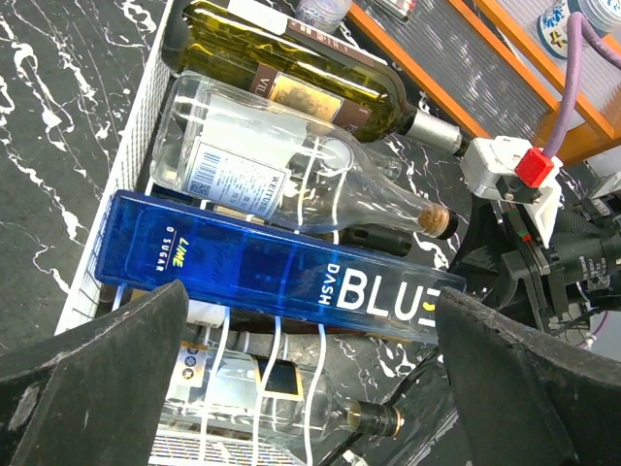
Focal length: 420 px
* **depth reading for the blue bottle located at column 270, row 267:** 290 millimeters.
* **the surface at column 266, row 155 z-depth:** 291 millimeters.
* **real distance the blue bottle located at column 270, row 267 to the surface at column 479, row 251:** 183 millimeters.
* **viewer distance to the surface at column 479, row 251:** 353 millimeters.
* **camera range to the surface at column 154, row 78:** 327 millimeters.
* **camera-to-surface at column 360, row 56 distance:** 355 millimeters.
